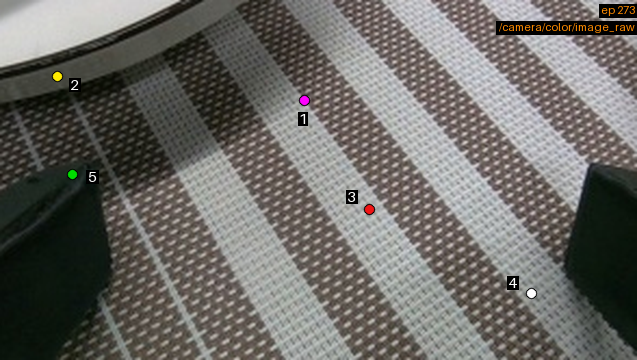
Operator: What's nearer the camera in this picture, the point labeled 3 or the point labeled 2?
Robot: The point labeled 2
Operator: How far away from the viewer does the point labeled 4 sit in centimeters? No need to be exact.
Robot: 9cm
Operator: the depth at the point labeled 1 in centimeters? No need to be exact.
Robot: 11cm
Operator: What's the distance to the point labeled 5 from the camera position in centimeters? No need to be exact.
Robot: 8cm
